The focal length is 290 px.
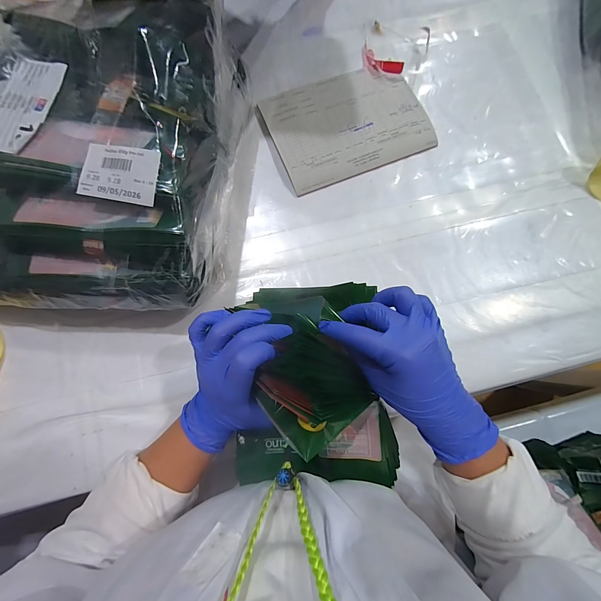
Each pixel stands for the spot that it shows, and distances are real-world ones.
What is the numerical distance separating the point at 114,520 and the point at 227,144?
39.7 cm

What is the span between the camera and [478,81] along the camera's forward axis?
0.443 meters

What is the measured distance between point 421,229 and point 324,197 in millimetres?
135

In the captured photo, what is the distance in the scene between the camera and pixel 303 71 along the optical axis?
0.451 meters

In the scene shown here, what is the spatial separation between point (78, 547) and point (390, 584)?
25.9cm

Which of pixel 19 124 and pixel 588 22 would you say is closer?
pixel 19 124

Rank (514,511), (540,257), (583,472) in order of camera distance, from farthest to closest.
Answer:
(583,472), (540,257), (514,511)

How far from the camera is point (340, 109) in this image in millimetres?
422

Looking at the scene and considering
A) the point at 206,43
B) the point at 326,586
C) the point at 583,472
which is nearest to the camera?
the point at 326,586

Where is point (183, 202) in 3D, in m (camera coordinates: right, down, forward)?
(-0.110, -0.093, 0.278)

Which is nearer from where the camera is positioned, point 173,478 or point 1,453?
point 173,478

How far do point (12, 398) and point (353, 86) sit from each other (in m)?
0.604

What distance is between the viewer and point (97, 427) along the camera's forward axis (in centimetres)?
33.4

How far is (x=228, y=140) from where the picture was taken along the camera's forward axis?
348mm

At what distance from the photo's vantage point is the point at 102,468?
0.326m

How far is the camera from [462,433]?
235mm

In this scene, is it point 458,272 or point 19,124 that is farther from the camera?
point 458,272

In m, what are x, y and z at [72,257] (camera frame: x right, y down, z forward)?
(-0.218, -0.042, 0.282)

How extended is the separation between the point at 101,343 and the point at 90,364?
2.6 cm

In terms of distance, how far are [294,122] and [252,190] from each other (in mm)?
115

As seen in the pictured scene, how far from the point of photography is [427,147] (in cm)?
41.9

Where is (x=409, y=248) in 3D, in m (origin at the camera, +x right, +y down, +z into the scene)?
(0.139, -0.066, 0.376)

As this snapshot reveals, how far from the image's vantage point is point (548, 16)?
46.4 cm
